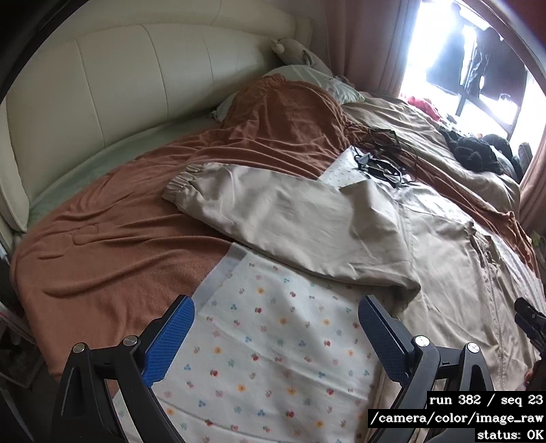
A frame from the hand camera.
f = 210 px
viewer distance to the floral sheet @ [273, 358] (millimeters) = 179
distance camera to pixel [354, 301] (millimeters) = 233
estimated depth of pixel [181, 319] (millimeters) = 92
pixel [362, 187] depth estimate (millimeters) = 383
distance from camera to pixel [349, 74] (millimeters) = 1017
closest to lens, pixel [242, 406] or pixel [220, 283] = pixel [242, 406]
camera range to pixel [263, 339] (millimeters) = 192
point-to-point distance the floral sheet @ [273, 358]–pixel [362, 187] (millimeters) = 345
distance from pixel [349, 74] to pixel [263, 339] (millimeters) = 1529
